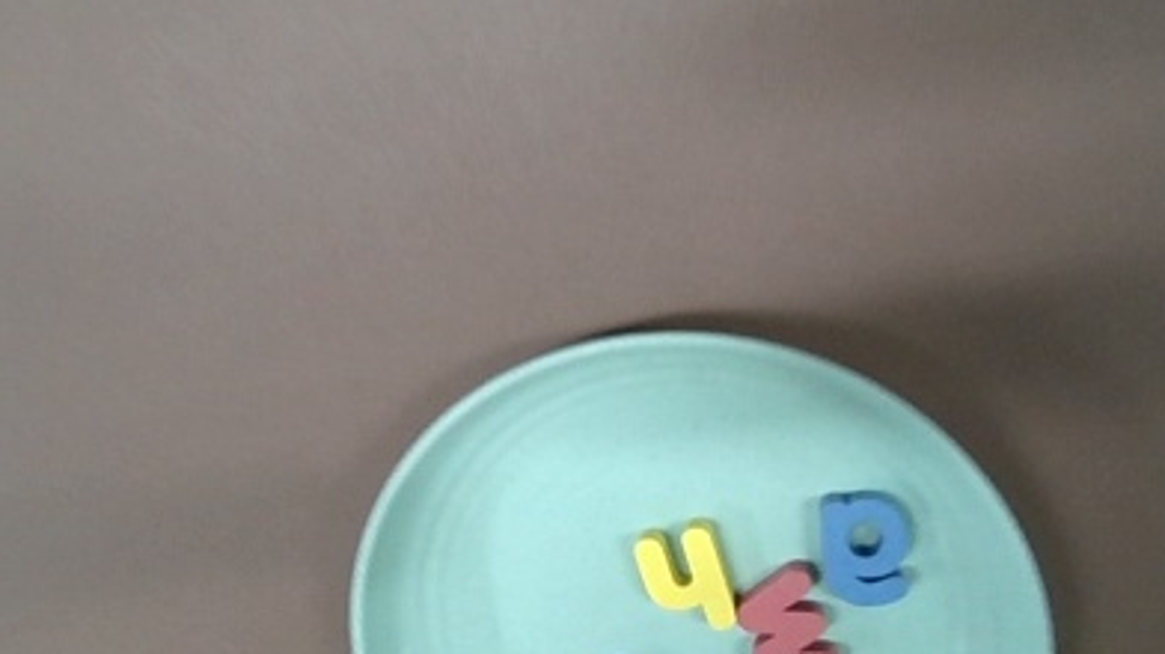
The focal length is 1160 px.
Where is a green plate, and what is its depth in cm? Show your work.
Position in the image: (497, 584)
Endpoints: (355, 640), (1050, 640)
Span in pixels = 1050 - 355 = 695 px
Physical span: about 19.8 cm
Depth = focal length * physical span / span in pixels = 1160 * 19.8 / 695 = 33.0 cm
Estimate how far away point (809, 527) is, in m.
0.333
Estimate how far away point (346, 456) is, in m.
0.358
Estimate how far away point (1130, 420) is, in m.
0.312
